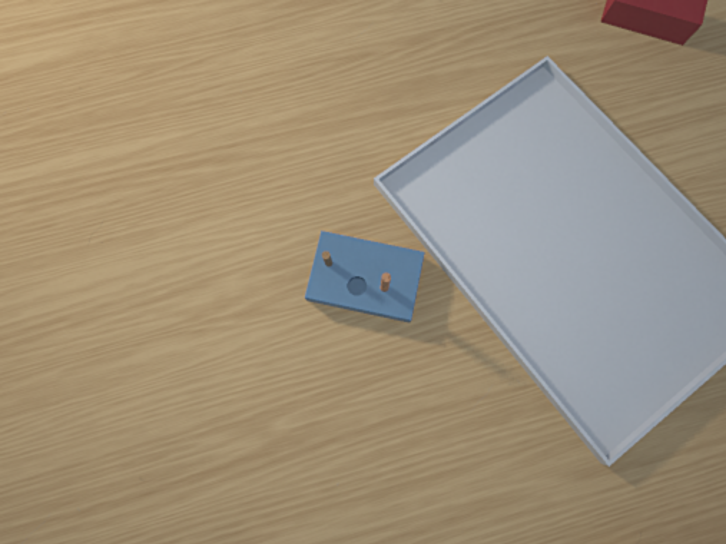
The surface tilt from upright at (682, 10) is 89 degrees.
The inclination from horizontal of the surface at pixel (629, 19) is 90 degrees.
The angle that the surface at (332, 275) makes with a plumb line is 90 degrees.
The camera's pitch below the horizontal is 77 degrees.
